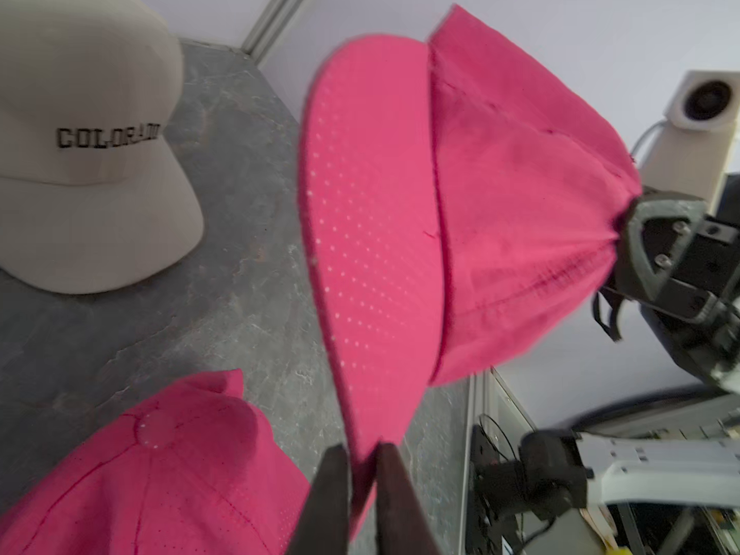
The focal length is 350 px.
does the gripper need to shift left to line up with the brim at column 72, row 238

Yes

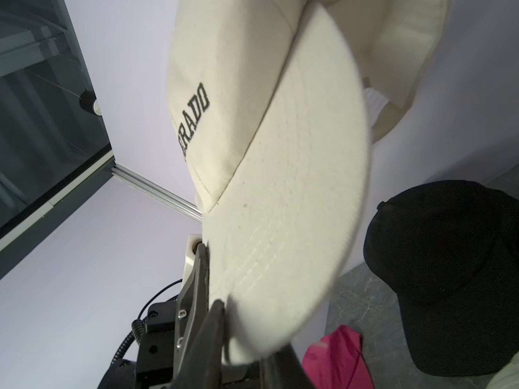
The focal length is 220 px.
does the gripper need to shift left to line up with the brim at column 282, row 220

No

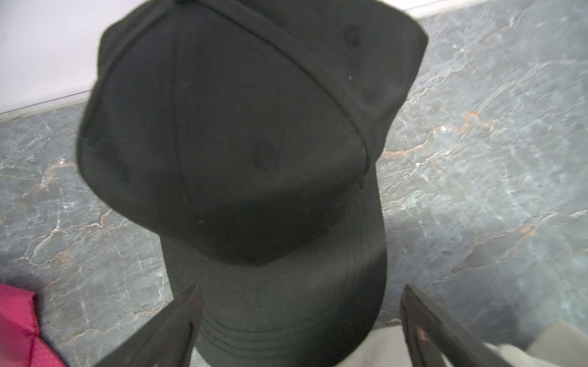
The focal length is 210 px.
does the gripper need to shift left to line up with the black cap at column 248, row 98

Yes

